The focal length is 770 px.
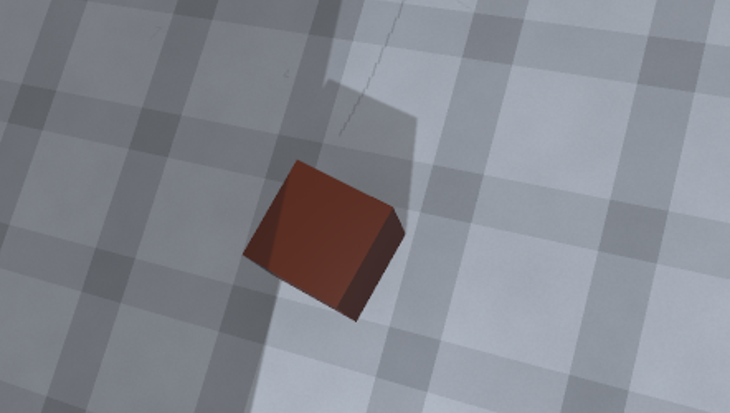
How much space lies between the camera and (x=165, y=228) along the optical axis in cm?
27.0

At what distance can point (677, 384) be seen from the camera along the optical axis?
23.1cm

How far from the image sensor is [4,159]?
0.289 m

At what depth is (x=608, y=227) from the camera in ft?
0.806

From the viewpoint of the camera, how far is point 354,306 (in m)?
0.237

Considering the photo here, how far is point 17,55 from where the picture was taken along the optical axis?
301 mm

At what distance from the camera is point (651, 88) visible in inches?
10.06

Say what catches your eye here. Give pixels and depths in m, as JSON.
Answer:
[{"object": "block", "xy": [326, 240], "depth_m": 0.224}]

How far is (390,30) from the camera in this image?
0.276 m
